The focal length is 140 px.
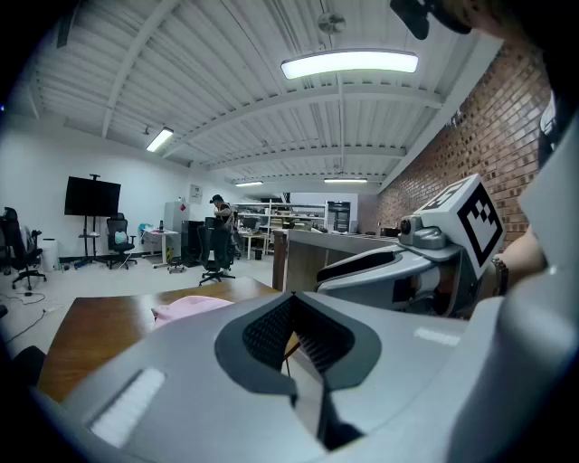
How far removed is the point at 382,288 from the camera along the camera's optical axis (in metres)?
0.084

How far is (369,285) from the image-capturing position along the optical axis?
0.085m

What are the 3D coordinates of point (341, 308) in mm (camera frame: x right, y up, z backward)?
(30, -52, -75)

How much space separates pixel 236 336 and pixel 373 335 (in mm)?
64

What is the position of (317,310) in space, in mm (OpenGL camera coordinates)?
(16, -52, -76)

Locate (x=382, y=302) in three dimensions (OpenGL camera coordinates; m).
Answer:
(0.069, -0.059, -0.087)

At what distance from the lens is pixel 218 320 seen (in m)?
0.061

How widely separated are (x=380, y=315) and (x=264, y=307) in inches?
2.71

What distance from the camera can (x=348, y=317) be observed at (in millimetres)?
65

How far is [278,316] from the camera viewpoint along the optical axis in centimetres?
8.0

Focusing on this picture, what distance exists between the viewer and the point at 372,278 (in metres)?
0.086

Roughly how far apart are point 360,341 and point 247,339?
0.179 ft

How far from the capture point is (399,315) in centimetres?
5.7

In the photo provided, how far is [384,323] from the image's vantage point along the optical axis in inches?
2.13

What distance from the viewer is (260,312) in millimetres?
72
